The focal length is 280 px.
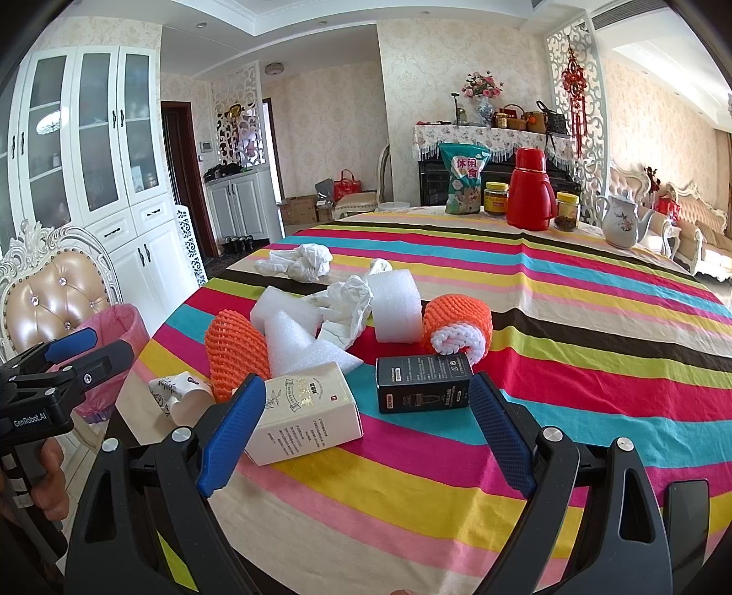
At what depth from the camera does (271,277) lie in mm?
545

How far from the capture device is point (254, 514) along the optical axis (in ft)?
0.521

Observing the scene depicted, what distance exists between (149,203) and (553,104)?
12.063 feet

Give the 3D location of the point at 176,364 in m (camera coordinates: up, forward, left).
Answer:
(-0.087, 0.323, 0.270)

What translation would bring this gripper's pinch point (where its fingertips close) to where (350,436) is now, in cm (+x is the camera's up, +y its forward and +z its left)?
(-7.5, 8.7, 1.6)

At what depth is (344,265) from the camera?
56.3cm

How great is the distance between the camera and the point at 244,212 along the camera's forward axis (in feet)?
10.037

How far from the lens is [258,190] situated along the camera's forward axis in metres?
2.915

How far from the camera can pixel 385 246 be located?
630 millimetres

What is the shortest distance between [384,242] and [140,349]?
0.567 m

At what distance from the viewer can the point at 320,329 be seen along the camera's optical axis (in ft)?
1.111

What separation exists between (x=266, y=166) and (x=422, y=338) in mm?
3385

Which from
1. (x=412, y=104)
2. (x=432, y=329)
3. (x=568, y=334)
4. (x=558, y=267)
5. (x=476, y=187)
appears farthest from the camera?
(x=412, y=104)

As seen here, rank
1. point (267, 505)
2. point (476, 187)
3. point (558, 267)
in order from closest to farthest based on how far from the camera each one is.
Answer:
point (267, 505), point (558, 267), point (476, 187)

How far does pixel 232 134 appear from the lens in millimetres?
2822

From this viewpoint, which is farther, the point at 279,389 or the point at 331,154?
the point at 331,154

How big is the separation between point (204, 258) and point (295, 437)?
11.962 feet

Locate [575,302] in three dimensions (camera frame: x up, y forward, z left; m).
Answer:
(0.000, 0.367, -0.333)

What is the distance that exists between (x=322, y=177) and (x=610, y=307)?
429.2 cm

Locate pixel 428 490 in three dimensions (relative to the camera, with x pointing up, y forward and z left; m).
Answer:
(-0.141, 0.174, -0.045)

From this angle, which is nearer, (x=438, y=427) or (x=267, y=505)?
(x=267, y=505)

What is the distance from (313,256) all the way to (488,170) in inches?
90.58

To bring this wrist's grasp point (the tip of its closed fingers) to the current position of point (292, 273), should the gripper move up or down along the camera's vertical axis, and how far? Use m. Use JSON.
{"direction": "up", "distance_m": 0.088}

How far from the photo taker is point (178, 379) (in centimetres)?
22.6

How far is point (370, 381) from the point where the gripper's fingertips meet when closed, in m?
0.164

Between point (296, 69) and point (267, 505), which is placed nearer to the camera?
point (267, 505)

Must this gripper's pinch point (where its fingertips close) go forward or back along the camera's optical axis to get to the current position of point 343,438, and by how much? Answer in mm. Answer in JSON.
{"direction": "forward", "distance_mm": 85}
